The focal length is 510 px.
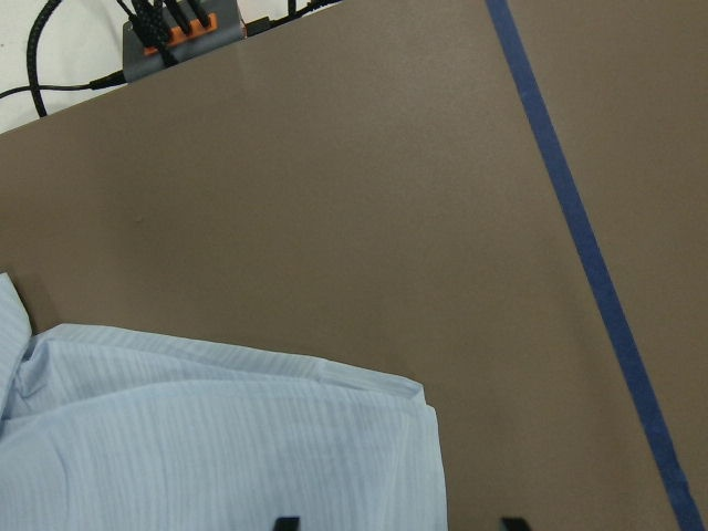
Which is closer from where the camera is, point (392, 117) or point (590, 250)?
point (590, 250)

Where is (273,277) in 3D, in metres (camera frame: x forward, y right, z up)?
(0.267, -0.043, -0.007)

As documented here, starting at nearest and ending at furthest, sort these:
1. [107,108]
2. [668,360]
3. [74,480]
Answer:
[668,360], [74,480], [107,108]

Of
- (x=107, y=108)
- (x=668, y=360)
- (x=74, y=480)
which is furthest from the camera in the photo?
(x=107, y=108)

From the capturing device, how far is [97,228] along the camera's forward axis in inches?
11.23

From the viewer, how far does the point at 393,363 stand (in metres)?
0.252

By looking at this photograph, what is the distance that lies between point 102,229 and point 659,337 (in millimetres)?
291

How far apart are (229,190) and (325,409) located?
0.415ft

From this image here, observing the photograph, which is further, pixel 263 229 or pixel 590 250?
pixel 263 229

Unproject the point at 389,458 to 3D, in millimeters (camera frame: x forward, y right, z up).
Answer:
(236, 16, -90)

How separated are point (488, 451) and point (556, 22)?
21.8 centimetres

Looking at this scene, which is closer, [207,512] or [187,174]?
[207,512]

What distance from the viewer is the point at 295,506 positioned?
0.805ft

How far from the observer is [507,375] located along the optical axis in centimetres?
24.3

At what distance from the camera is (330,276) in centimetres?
26.3

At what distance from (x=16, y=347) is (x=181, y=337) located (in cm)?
8.7

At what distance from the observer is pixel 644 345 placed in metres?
0.237

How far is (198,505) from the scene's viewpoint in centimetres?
25.4

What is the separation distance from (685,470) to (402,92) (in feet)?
0.738

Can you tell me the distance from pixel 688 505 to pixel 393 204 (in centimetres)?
19.2

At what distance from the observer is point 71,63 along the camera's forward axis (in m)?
0.411

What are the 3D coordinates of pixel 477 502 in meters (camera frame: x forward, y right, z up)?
(0.237, 0.057, -0.111)

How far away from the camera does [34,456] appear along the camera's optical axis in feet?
0.883
